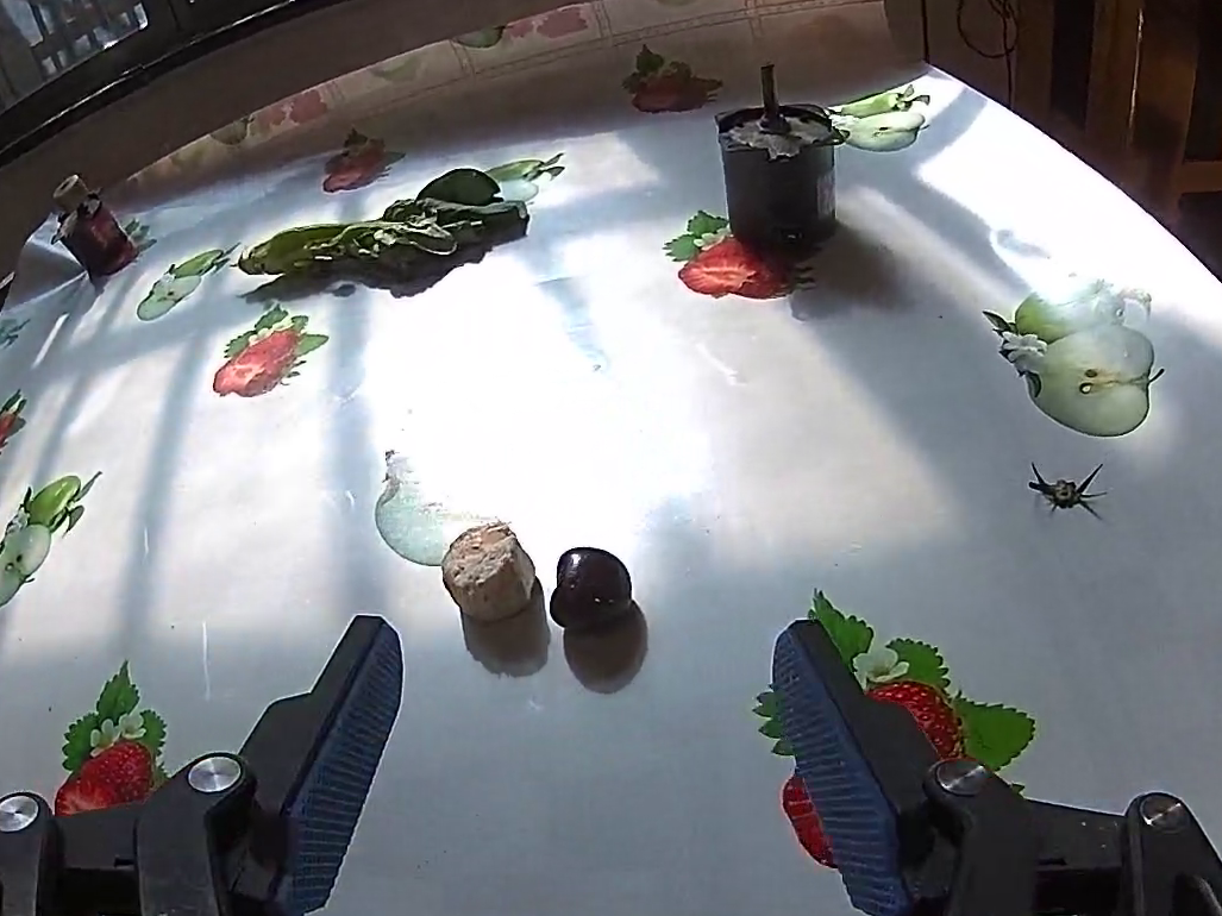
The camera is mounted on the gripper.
(1) is the beige chunk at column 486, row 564 more than 5 centimetres across
Reply YES or NO.
Solution: NO.
(2) Does the dark round fruit at column 591, row 581 measure over 4.5 centimetres across? Reply YES or NO.
Solution: NO.
(3) i want the dark round fruit at column 591, row 581 where the beige chunk at column 486, row 564 is. how far left/right, up/down and forward/back in camera terms? In cm, please. Use signs: + is right and down and forward.
Solution: [-3.3, -0.3, 1.0]
